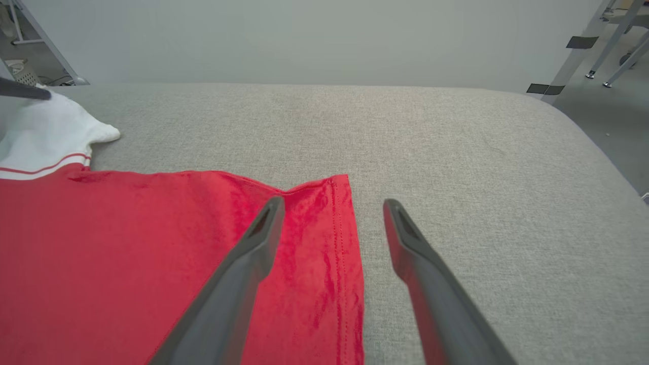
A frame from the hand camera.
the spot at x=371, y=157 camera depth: 0.252m
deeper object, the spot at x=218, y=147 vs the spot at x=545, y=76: The spot at x=545, y=76
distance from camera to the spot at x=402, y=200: 0.217m
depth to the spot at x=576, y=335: 0.151m
